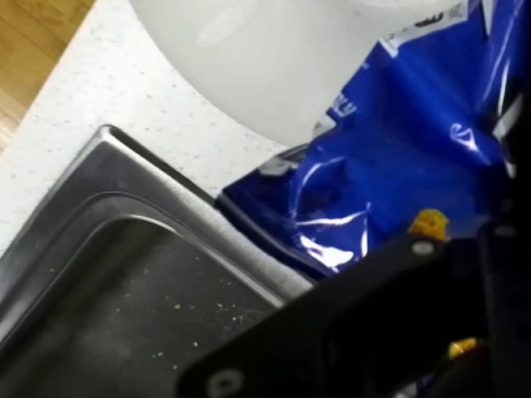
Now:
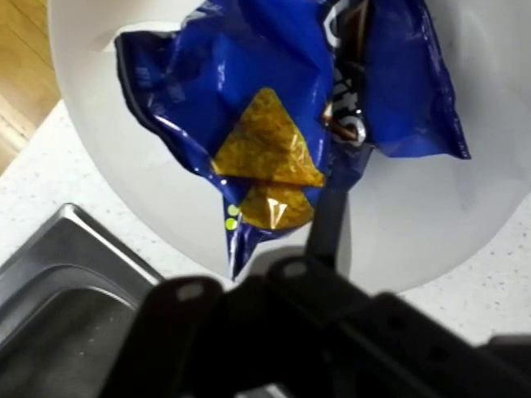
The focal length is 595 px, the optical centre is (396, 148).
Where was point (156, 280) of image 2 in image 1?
[202, 199]
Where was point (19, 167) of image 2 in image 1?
[51, 92]
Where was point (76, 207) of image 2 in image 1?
[114, 128]
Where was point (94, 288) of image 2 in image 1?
[138, 216]
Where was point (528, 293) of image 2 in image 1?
out of view
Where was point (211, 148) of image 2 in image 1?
moved
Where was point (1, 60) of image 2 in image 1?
out of view
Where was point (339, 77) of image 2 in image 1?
moved
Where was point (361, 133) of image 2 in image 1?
moved
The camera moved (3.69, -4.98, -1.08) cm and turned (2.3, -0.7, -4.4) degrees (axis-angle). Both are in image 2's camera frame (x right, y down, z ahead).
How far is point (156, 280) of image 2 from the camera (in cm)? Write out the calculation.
Match in image 1: (202, 199)
Lens distortion: small
Without the rotation = (202, 199) rotated by (-2.3, 0.7, 4.4) degrees = (205, 208)
Parallax in y = 208 - 280 = -72 px
Pixels from centre = 208 - 148 = 60 px
Depth = (focal length * move down - pixels from centre * move ahead) / parallax = (595 * (-4.98) - 60 * (-1.08)) / (-72) = (-2963.1 - (-64.8)) / (-72) = -2898.3 / (-72) = 40.3 cm
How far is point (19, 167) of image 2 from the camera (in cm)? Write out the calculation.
Match in image 1: (51, 92)
Lens distortion: small
Without the rotation = (51, 92) rotated by (-2.3, 0.7, 4.4) degrees = (66, 91)
Parallax in y = 91 - 167 = -76 px
Pixels from centre = 91 - 148 = -57 px
Depth = (focal length * move down - pixels from centre * move ahead) / parallax = (595 * (-4.98) - (-57) * (-1.08)) / (-76) = (-2963.1 - 61.56) / (-76) = -3024.66 / (-76) = 39.8 cm
